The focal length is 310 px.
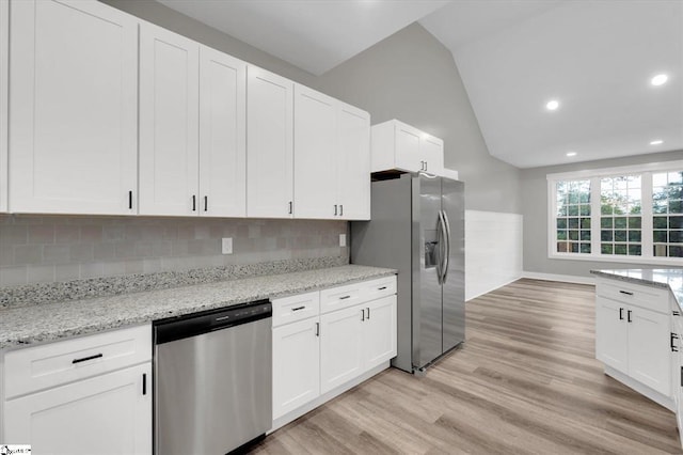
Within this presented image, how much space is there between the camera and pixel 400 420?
2.19m

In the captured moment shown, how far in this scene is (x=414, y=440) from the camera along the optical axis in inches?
78.1

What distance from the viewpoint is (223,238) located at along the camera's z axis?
2.42 m

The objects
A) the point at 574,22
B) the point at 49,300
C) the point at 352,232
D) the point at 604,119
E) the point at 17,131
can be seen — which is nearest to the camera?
the point at 17,131

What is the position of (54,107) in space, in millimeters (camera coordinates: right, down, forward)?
(-1344, -563, 1469)

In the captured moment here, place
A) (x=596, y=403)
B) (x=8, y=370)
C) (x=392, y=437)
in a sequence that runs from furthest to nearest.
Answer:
(x=596, y=403)
(x=392, y=437)
(x=8, y=370)

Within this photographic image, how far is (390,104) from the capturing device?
4.04 m

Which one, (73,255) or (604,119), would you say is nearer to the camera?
(73,255)

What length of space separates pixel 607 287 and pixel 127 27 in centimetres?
398

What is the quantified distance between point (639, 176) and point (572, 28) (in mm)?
4193

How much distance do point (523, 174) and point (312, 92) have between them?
7.38 m

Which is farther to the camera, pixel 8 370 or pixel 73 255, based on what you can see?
pixel 73 255

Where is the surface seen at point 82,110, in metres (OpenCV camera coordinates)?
(-1.27, -0.58, 1.54)

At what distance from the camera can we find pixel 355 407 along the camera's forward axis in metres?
2.35

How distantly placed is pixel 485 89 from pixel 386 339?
489 centimetres

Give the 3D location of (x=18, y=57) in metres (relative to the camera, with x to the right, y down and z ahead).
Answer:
(-1.42, -0.75, 1.38)

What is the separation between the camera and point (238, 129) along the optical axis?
2.12m

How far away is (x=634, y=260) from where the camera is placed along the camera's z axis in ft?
21.4

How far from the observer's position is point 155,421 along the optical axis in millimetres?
1514

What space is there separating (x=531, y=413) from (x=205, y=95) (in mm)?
3128

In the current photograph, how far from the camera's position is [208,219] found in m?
2.32

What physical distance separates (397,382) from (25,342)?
97.2 inches

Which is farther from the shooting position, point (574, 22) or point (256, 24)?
point (574, 22)
